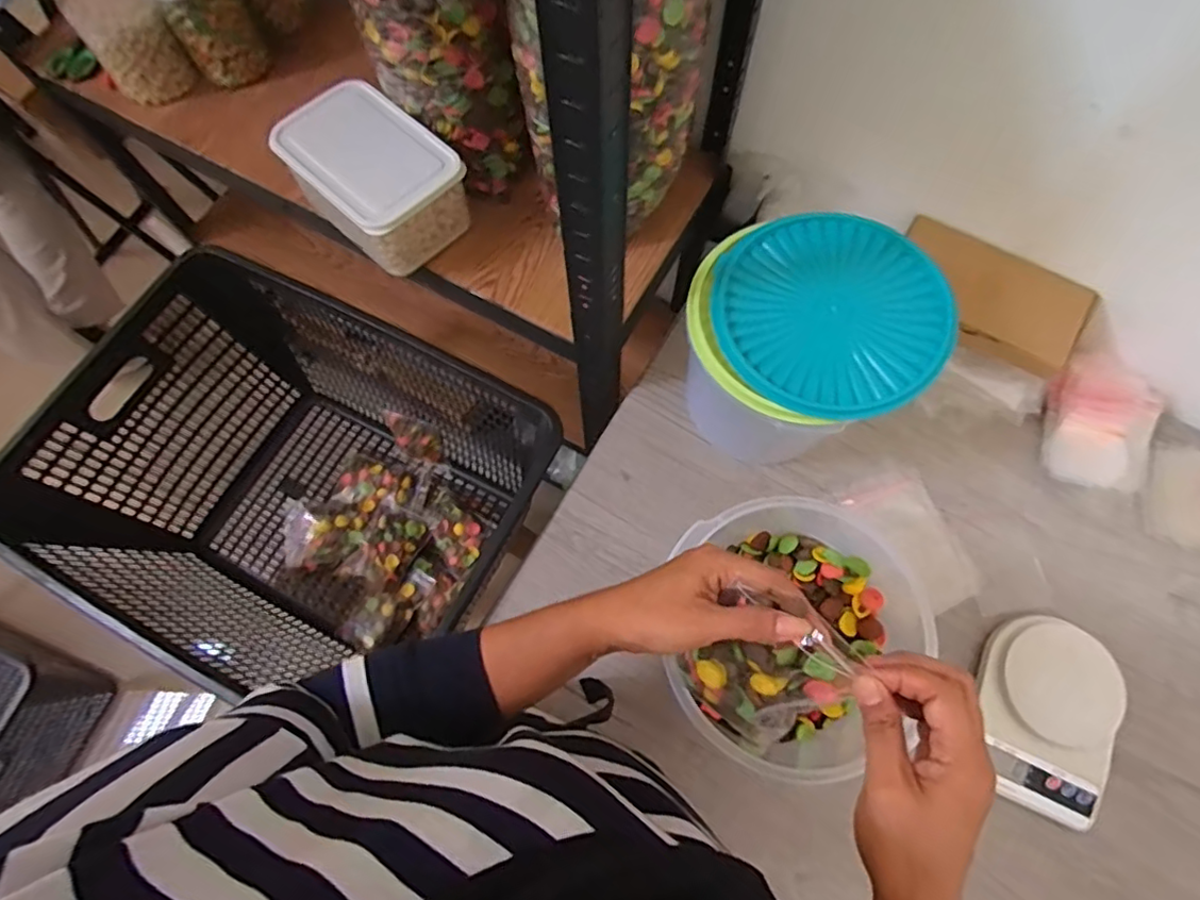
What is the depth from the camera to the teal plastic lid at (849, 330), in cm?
56.1
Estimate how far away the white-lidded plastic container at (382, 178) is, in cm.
67.7
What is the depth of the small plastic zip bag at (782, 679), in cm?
39.9
